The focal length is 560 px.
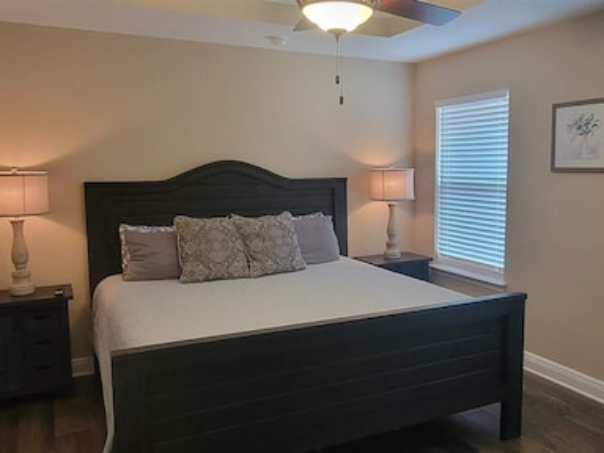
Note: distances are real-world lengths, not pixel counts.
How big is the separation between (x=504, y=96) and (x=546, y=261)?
1.21 m

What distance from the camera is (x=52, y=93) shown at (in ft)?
12.4

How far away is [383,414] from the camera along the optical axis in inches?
99.0

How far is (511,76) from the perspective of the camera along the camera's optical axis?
379cm

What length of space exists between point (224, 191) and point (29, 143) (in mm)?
1278

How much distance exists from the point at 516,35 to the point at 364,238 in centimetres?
203

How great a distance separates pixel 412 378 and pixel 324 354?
476mm

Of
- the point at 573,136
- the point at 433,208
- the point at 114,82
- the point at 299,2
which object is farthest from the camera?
the point at 433,208

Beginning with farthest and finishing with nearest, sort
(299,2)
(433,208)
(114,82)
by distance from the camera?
(433,208), (114,82), (299,2)

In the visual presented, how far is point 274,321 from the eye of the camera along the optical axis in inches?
104

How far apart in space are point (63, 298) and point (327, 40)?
2.44 meters

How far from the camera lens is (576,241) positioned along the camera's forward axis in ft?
11.0

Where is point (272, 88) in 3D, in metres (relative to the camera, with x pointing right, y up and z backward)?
(-0.21, 1.05, -4.34)

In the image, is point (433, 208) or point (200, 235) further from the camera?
point (433, 208)

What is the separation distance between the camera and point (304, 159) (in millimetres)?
4520

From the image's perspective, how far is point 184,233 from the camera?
143 inches

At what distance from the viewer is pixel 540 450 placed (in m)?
2.66

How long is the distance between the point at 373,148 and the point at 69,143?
2334 mm

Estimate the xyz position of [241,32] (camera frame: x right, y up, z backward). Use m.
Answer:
(-0.39, 1.29, -3.78)

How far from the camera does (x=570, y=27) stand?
3.29 m

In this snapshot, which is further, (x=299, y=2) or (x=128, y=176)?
(x=128, y=176)

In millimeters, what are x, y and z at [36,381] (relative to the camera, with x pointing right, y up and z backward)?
(-1560, -919, -3490)

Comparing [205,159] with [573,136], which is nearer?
[573,136]
